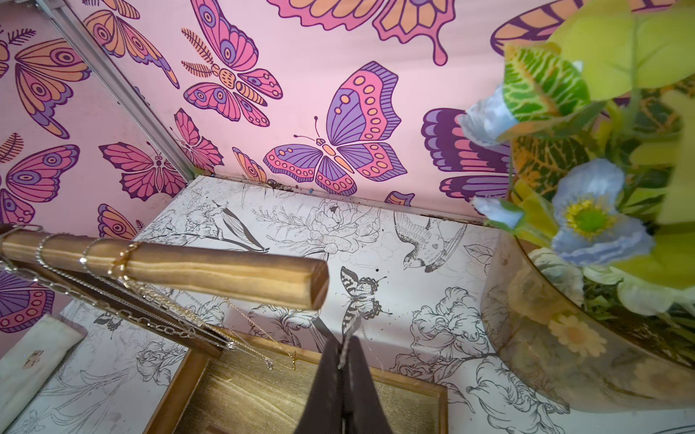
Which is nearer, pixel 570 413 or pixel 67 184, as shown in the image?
pixel 570 413

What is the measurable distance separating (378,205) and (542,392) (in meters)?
0.30

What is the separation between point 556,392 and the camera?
0.706 feet

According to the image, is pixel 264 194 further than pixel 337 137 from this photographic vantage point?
Yes

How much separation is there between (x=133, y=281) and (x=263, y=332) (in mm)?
259

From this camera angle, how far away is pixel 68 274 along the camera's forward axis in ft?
0.60

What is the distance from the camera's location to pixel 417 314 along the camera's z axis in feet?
1.00

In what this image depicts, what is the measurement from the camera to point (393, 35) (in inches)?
10.66

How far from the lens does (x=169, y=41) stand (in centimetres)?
40.8

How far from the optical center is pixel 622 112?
0.11 meters

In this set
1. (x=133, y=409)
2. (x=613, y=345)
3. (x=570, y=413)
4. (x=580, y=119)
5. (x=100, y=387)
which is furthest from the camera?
(x=100, y=387)

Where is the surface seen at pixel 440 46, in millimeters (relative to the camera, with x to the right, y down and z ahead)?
(106, -165, 260)

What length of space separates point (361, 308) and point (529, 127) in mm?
269

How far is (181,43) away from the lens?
1.318 feet

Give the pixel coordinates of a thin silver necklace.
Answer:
[342, 357]

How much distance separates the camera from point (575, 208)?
0.415 feet

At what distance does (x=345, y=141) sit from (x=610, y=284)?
0.33 m

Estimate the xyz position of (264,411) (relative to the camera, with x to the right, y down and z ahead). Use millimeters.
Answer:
(-87, 210, 276)
